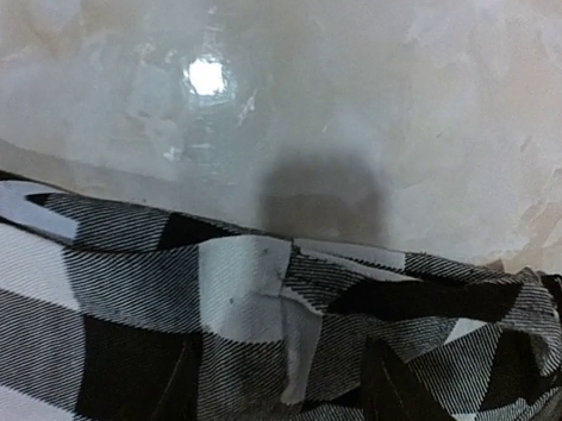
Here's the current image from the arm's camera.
Prompt: Is the cloth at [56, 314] further left than the gripper is?
[A] Yes
[B] No
Response: [A]

Prompt: Teleop check — nudging the hand 2 cm forward, would it still be short of the cloth?
[A] No
[B] Yes
Response: [A]

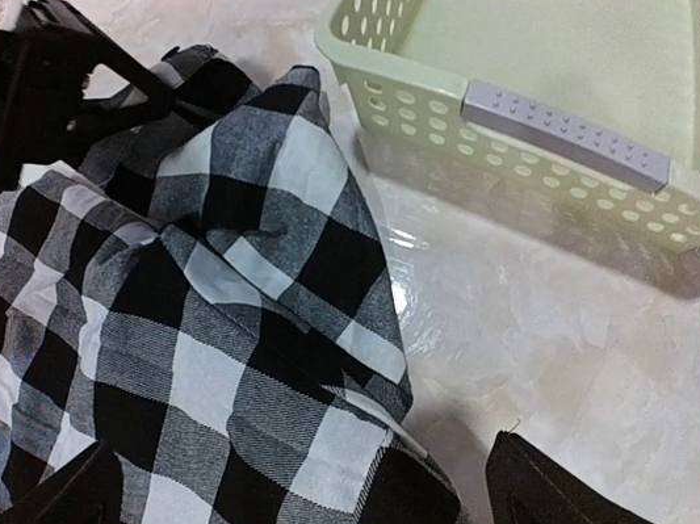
Prompt: Is the cloth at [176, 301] further left than the gripper is?
[A] Yes
[B] No
Response: [A]

Prompt: Teleop check — nudging the hand 5 cm forward, would it still be short of the cloth?
[A] No
[B] Yes
Response: [B]

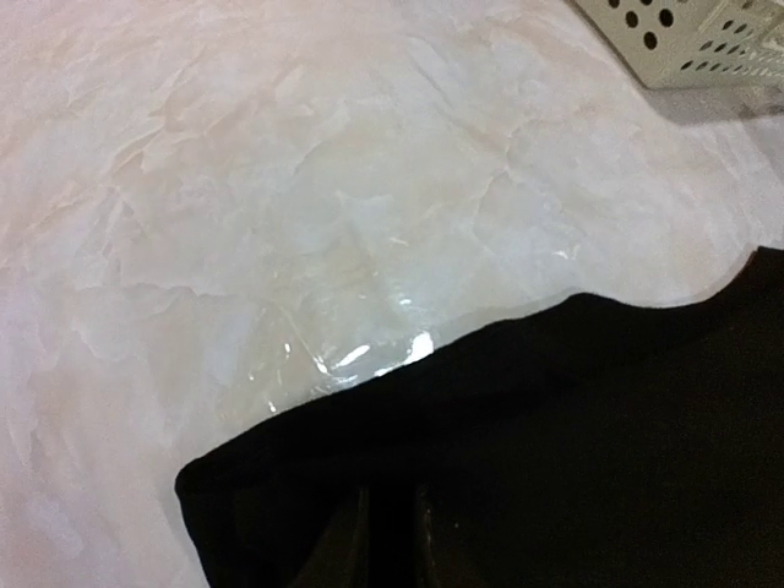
Prompt: Is the white basket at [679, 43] further left than the gripper is?
[A] Yes
[B] No
Response: [B]

Prompt: Teleop check — nudging the hand 18 cm forward, would it still be short of the white basket?
[A] Yes
[B] No
Response: [B]

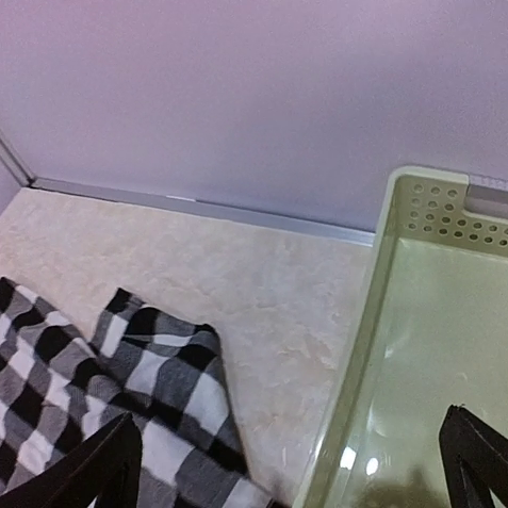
Prompt: Is the pale green slotted basket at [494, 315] further left than the gripper is?
[A] No
[B] Yes
Response: [A]

Prompt: Teleop check — nudging the hand 10 cm forward, would it still be short of the cloth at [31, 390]?
[A] Yes
[B] No
Response: [A]

